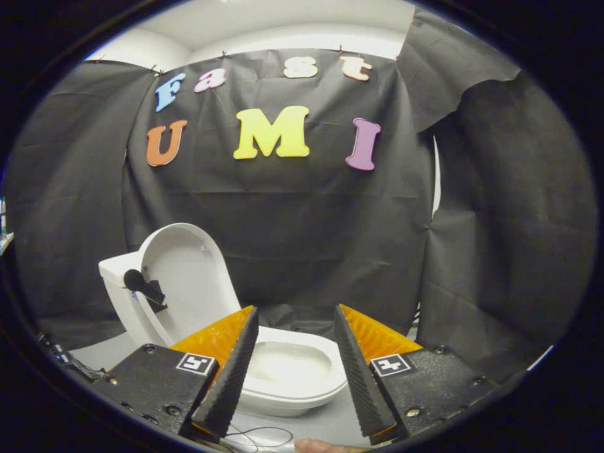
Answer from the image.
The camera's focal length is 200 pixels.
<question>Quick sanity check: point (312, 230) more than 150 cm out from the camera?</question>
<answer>nope</answer>
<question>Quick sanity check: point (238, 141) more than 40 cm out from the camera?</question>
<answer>yep</answer>
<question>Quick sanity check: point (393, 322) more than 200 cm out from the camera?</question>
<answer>nope</answer>
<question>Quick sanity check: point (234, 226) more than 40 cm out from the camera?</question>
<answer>yep</answer>
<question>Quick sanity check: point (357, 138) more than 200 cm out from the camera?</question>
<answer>nope</answer>
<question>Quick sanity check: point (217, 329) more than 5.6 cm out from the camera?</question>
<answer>yep</answer>
